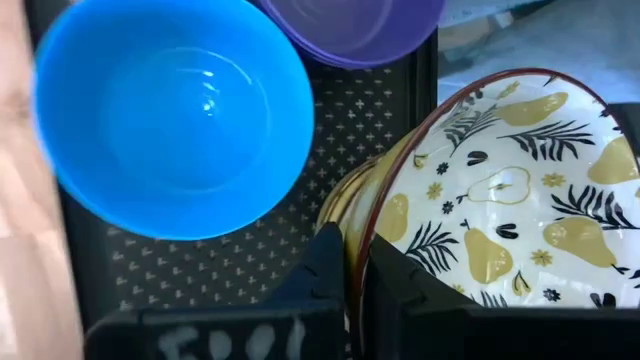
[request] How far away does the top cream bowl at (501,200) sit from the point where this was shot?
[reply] approximately 14.3 cm
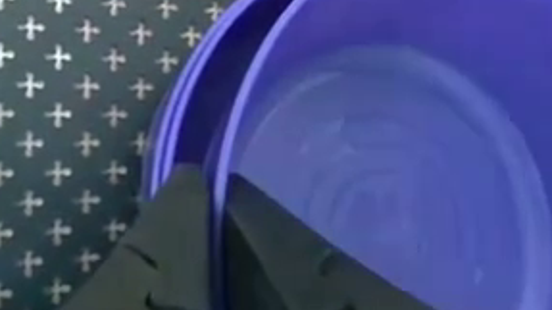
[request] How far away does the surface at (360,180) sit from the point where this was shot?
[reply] approximately 15.2 cm
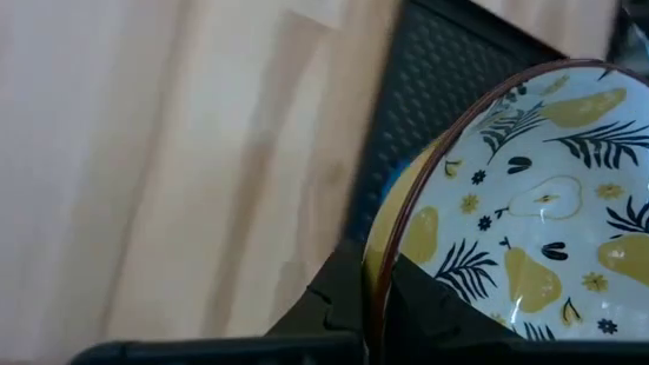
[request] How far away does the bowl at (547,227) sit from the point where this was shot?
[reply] approximately 13.8 cm
